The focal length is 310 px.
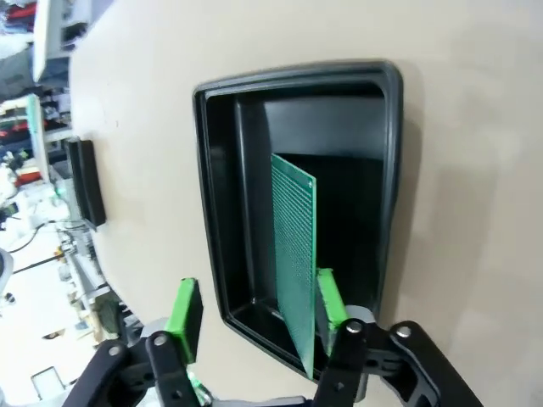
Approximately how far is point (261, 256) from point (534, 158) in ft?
0.62

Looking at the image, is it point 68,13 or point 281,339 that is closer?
point 281,339

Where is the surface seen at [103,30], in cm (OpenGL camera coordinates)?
(-26.0, 27.4, -36.4)

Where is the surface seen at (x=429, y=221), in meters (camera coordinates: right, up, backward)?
(0.077, -0.006, -0.138)

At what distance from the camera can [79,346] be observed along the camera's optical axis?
1993mm

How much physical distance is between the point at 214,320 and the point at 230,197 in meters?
0.17

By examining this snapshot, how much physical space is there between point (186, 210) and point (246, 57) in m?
0.17

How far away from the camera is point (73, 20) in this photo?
3.17 metres

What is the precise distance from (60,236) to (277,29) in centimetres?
274.8

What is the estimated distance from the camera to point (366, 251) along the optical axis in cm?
16.5

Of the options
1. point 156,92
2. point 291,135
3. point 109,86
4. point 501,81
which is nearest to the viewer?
point 501,81

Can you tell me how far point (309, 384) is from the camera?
0.785 feet

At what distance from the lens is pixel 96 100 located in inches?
17.31

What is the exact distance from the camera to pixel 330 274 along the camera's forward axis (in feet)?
0.46

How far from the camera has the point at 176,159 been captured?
285 millimetres

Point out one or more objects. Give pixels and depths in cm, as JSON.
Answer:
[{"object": "black ESD tray", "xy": [221, 195], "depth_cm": 21.3}, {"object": "BCB", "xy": [293, 246], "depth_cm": 17.3}]

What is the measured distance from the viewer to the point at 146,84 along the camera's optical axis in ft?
0.97

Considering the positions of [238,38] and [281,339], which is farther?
[281,339]
